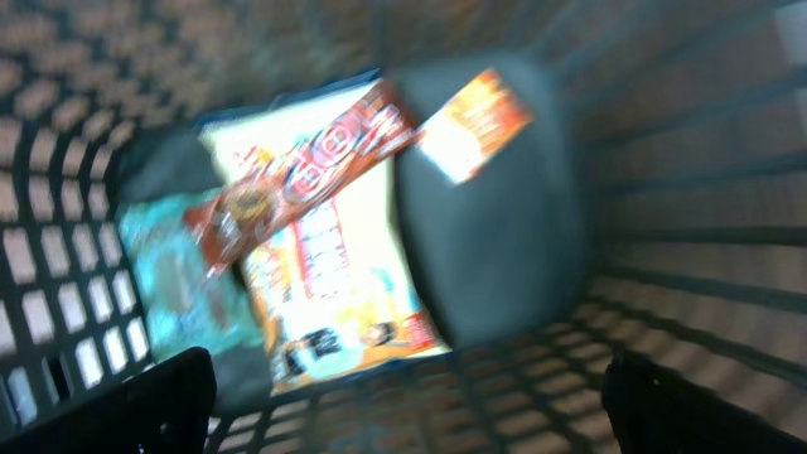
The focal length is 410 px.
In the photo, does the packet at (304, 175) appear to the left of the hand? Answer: yes
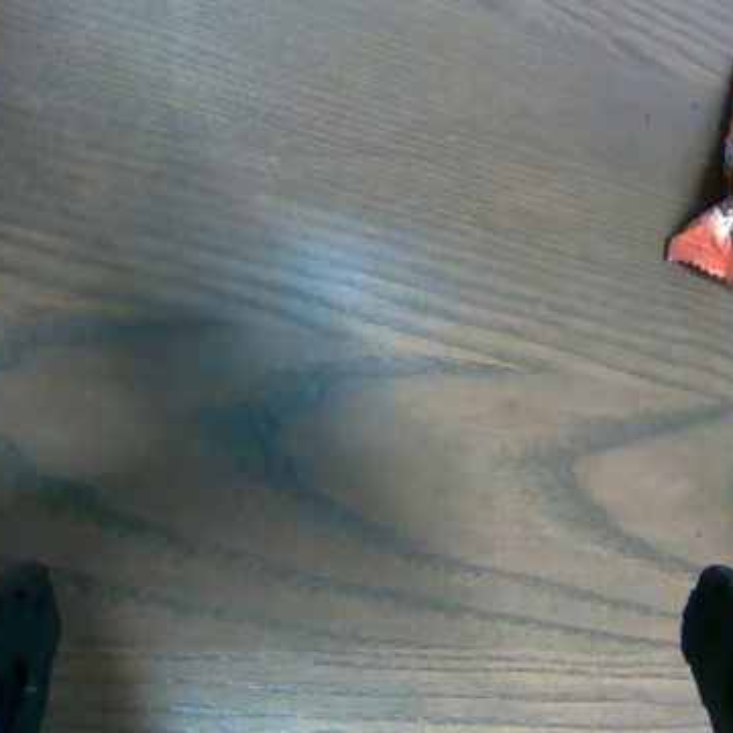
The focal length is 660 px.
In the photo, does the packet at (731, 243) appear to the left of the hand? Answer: no
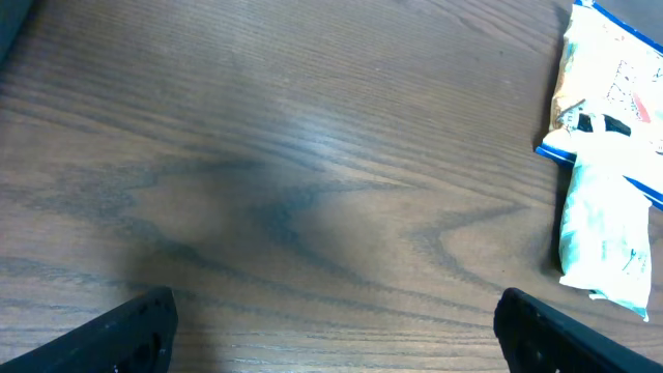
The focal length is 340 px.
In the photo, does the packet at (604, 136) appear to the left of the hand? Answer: no
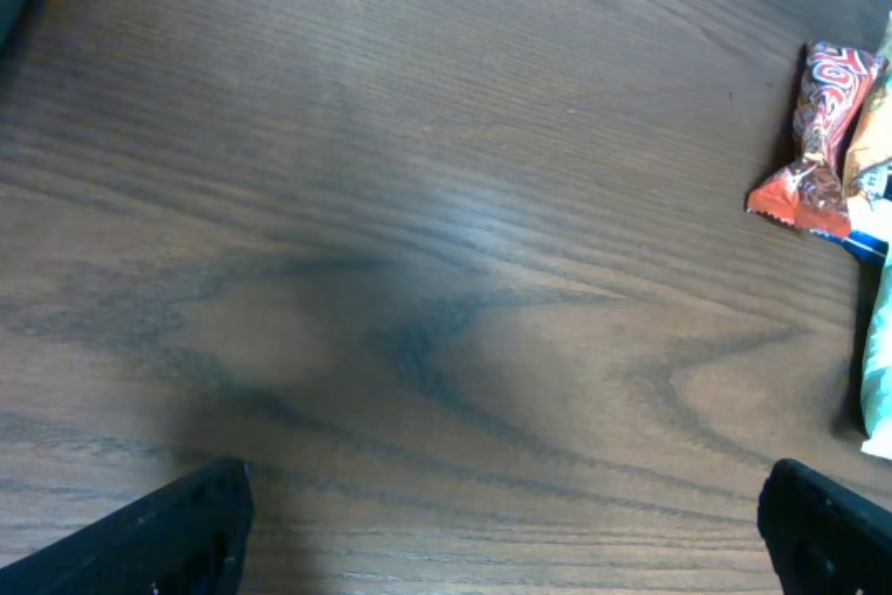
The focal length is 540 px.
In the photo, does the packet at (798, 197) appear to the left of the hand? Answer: no
